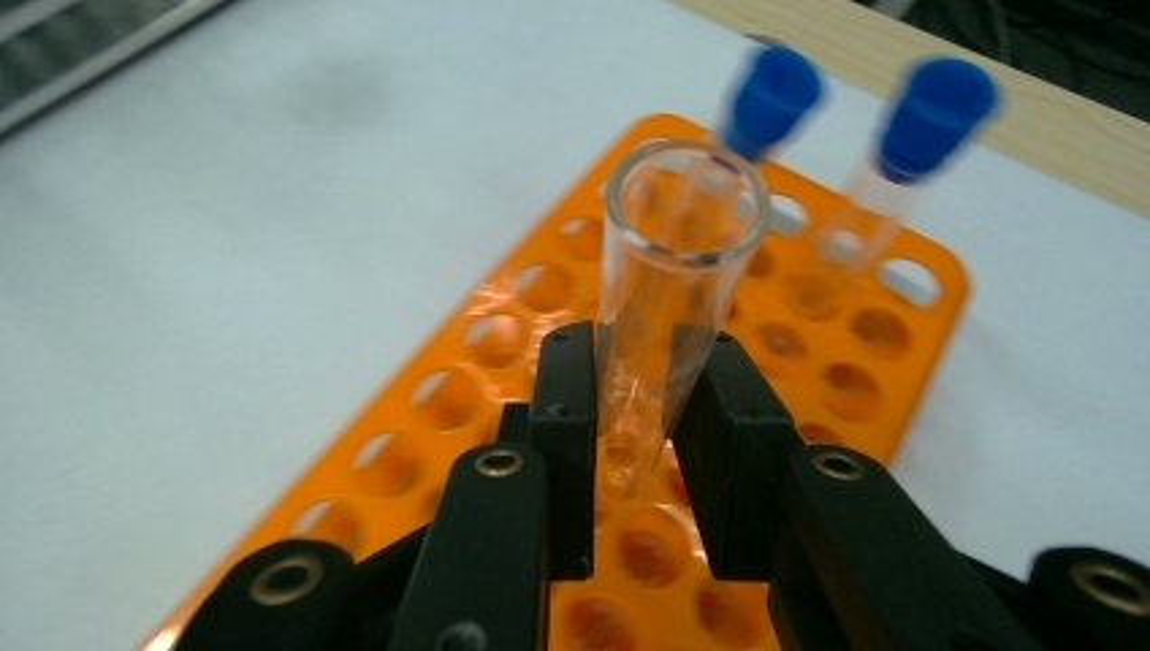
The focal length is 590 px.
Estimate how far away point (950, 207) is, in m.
0.254
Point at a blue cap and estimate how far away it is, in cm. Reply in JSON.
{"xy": [779, 90], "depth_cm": 11.2}
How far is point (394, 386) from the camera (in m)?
0.165
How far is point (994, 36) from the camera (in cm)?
133.0
